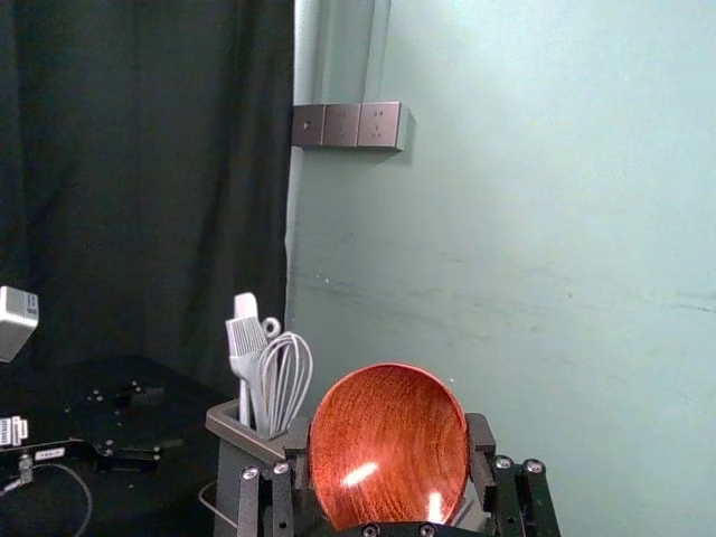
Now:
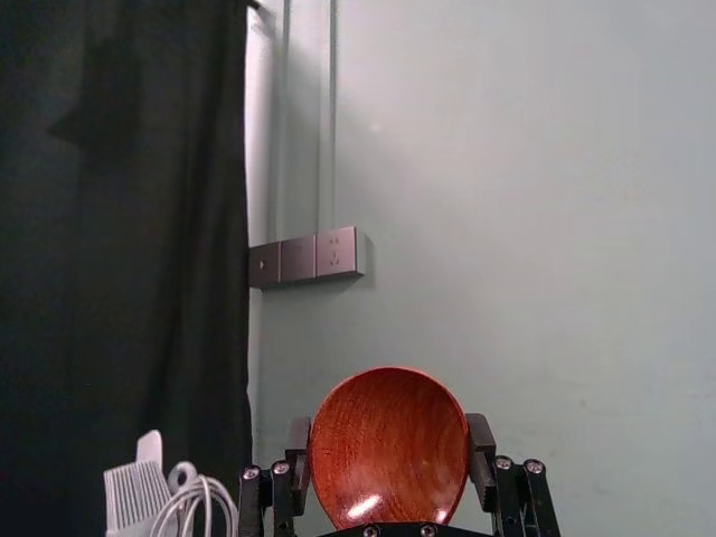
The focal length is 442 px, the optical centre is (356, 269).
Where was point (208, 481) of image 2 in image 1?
[295, 336]
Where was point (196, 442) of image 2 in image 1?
[240, 273]
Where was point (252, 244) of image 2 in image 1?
[297, 103]
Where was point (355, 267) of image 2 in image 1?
[395, 143]
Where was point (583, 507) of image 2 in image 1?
[546, 369]
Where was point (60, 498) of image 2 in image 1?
[139, 306]
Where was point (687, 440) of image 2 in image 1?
[642, 335]
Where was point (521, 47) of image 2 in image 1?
out of view
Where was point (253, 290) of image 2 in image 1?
[295, 148]
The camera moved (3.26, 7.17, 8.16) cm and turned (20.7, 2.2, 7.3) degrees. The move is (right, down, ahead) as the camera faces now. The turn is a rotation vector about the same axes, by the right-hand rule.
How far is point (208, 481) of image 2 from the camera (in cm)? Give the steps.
Same point in image 1: (295, 336)
Lens distortion: small
Corrected for the turn = (295, 336) rotated by (-20.7, -2.2, -7.3) degrees = (289, 528)
Disparity in x = 289 - 208 = 81 px
Pixels from centre = 289 - 356 = -67 px
Depth = (focal length * move right - pixels from centre * move ahead) / disparity = (442 * 3.26 - (-67) * 8.16) / 81 = (1440.92 - (-546.72)) / 81 = 1987.64 / 81 = 24.5 cm
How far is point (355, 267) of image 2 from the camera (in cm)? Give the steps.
Same point in image 1: (395, 143)
Lens distortion: small
Corrected for the turn = (395, 143) rotated by (-20.7, -2.2, -7.3) degrees = (371, 303)
Disparity in y = 303 - 267 = 36 px
Pixels from centre = 303 - 269 = 34 px
Depth = (focal length * move down - pixels from centre * move ahead) / disparity = (442 * 7.17 - 34 * 8.16) / 36 = (3169.14 - 277.44) / 36 = 2891.7 / 36 = 80.3 cm
